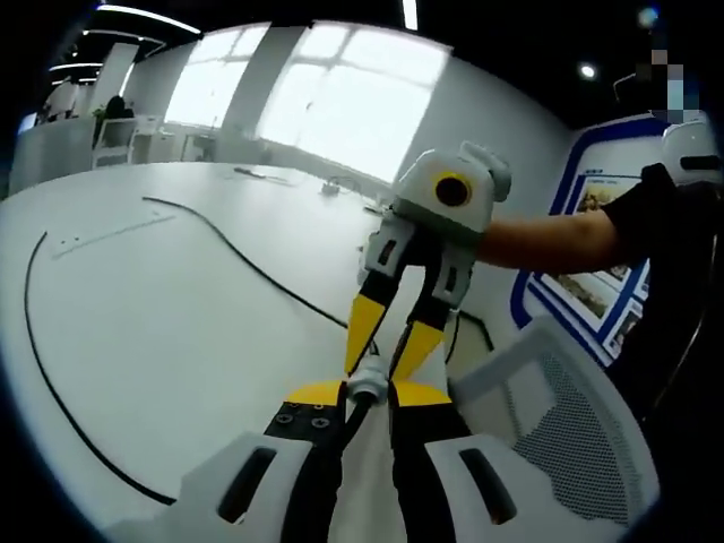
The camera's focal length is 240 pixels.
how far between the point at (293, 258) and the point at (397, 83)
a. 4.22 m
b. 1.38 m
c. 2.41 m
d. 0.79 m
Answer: c
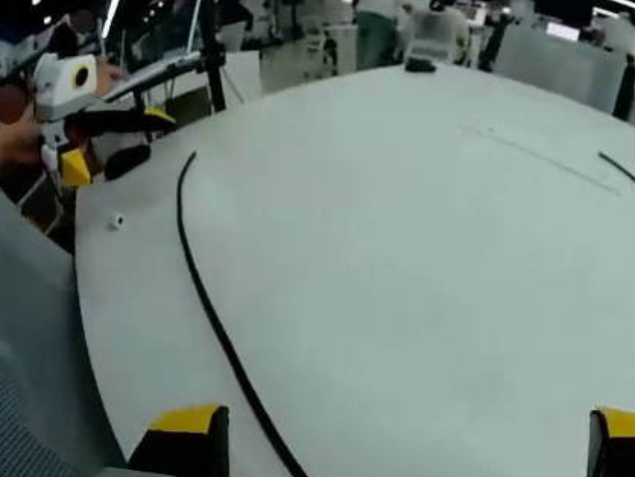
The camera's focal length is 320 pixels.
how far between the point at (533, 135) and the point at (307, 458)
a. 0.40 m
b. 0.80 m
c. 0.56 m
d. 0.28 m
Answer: c
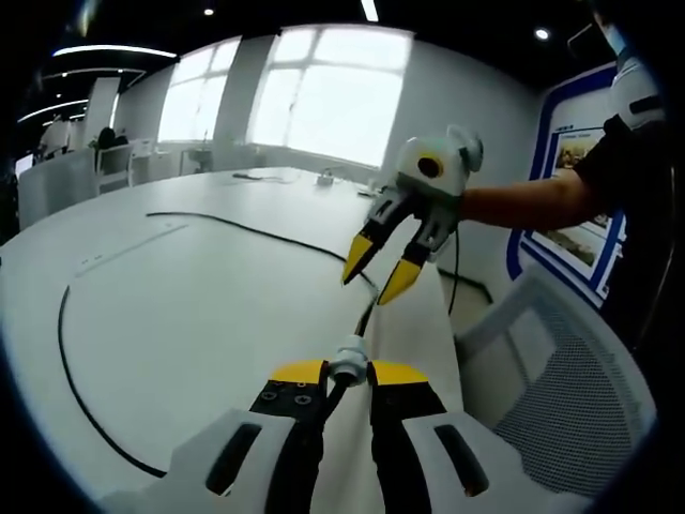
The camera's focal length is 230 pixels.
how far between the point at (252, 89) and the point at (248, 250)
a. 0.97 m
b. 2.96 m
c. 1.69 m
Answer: b
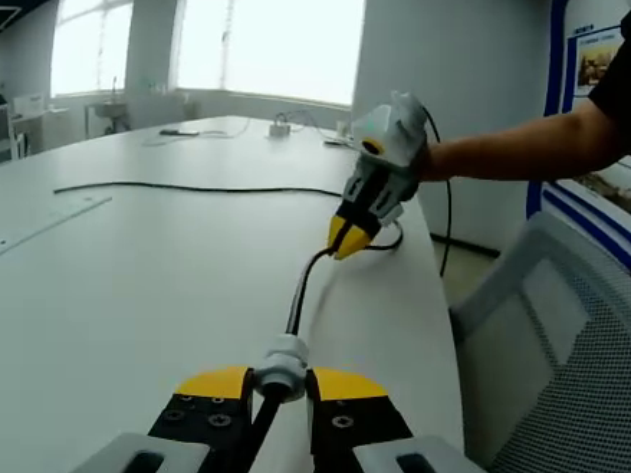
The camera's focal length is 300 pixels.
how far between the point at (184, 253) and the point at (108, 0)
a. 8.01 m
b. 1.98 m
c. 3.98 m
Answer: c
